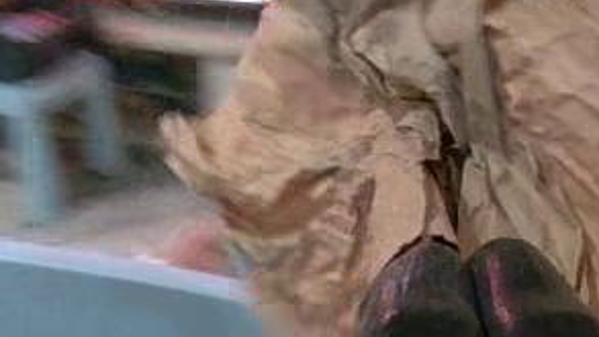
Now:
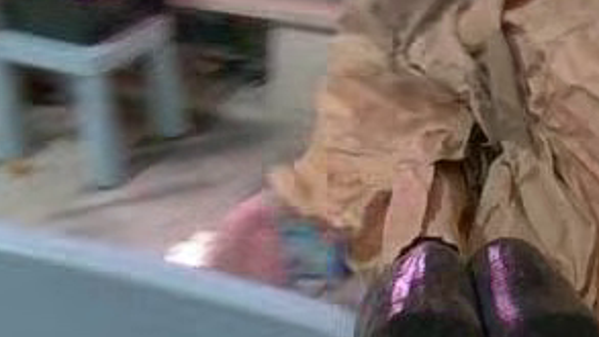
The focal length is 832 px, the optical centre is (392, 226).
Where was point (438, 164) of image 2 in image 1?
moved
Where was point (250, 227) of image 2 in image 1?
[196, 253]
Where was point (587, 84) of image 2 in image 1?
moved
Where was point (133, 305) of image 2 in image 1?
[105, 300]
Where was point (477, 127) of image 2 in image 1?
moved
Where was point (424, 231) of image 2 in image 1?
moved
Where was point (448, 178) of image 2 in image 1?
moved
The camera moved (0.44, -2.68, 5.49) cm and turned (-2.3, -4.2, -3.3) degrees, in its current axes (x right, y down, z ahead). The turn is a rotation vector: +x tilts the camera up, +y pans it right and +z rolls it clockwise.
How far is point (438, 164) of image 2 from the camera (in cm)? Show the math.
In image 1: it moved, so can't triangulate
Depth by eye ≈ 13.3 cm
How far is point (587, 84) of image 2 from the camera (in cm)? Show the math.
In image 1: it moved, so can't triangulate
Depth by eye ≈ 13.0 cm
